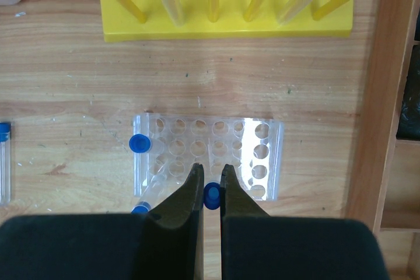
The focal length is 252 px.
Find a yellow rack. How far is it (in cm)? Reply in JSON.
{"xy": [226, 26], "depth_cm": 22.7}
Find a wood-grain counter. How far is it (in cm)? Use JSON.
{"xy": [57, 87], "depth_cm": 24.0}
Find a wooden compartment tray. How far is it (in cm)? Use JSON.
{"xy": [384, 116], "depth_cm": 22.5}
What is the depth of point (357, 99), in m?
0.260
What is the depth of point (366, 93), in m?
0.256
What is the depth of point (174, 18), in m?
0.206
